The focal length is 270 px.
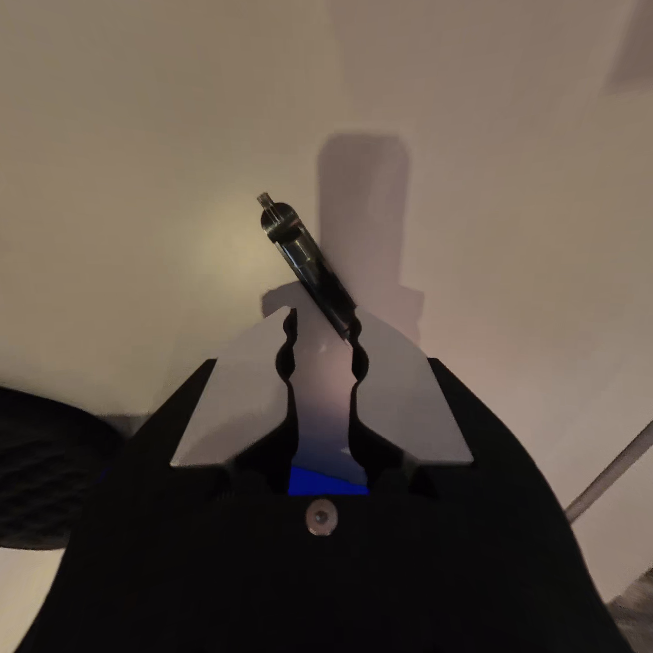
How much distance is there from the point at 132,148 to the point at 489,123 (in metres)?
0.185

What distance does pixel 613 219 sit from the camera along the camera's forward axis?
168mm

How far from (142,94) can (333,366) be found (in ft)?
0.577

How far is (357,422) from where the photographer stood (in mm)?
73

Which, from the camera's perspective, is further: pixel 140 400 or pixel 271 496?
pixel 140 400

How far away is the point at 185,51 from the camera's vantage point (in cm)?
12.5

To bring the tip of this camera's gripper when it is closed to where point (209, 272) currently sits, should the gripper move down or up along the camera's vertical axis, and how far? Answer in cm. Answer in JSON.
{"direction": "up", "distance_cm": 2.5}

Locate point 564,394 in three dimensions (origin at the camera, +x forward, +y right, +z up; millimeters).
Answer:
(214, 186, -53)

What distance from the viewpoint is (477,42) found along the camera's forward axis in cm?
13.3

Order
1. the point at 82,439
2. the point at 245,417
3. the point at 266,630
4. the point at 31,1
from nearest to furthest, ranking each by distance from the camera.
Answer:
the point at 266,630 → the point at 245,417 → the point at 31,1 → the point at 82,439

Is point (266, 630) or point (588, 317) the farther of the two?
point (588, 317)

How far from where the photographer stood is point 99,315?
0.165 metres

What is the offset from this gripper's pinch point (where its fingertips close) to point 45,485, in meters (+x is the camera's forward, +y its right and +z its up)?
(0.037, -0.186, -0.112)

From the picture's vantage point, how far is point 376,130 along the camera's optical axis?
0.468 feet

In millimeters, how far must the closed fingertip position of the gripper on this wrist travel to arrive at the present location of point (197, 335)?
87

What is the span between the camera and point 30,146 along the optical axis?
0.133 metres

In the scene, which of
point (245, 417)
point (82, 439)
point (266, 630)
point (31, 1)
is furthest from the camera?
point (82, 439)

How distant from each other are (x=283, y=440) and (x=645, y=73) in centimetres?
24.9

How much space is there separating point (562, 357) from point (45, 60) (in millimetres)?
341

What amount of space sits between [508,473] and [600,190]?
0.635 feet

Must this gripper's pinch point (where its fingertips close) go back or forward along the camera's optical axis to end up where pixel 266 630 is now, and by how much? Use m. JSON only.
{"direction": "back", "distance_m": 0.107}

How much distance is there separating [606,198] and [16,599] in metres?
0.561

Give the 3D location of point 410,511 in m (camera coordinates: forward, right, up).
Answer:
(0.051, 0.016, -0.034)

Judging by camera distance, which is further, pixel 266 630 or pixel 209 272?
pixel 209 272

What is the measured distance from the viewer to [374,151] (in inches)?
5.74

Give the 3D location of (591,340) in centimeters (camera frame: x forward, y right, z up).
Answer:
(19.9, 19.2, -1.0)

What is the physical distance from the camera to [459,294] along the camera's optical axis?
178 millimetres
